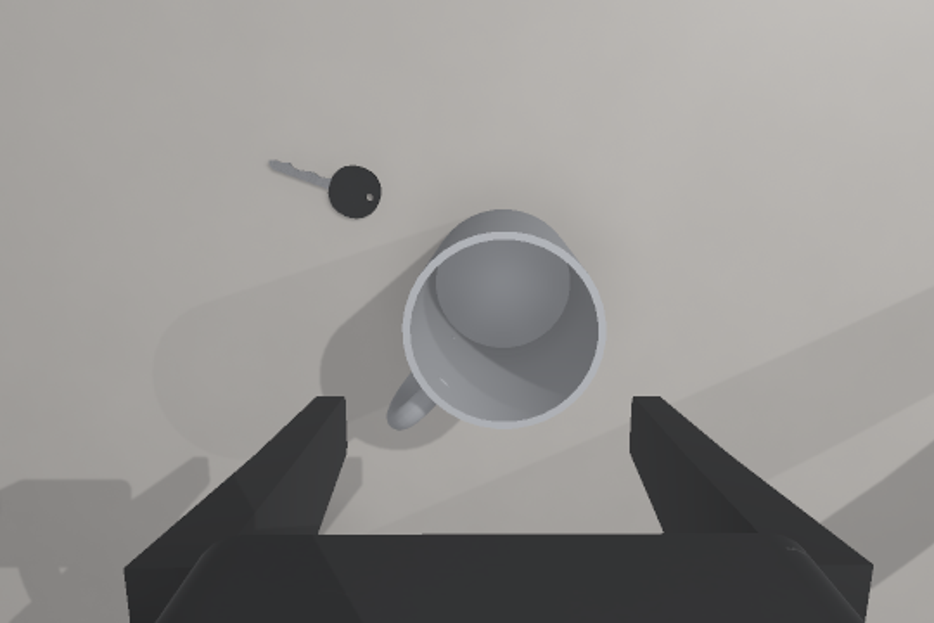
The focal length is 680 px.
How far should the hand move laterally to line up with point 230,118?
13.1 cm to the left
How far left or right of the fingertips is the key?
7.3 cm to the left
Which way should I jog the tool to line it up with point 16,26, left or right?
left
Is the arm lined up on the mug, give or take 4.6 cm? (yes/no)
yes
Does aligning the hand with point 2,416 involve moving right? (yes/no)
no
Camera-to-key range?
35.8 cm
